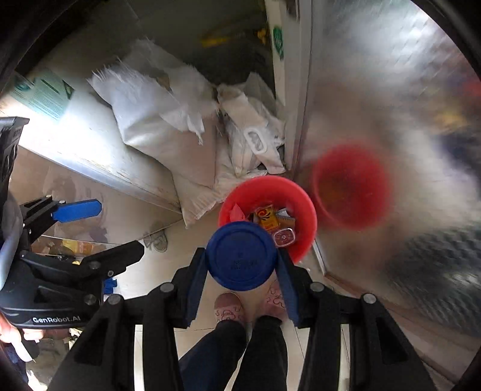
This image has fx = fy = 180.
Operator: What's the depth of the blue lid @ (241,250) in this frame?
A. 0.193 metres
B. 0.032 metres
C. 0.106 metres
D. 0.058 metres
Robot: C
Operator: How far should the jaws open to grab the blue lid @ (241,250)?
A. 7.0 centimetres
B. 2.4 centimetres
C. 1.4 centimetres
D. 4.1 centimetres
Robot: D
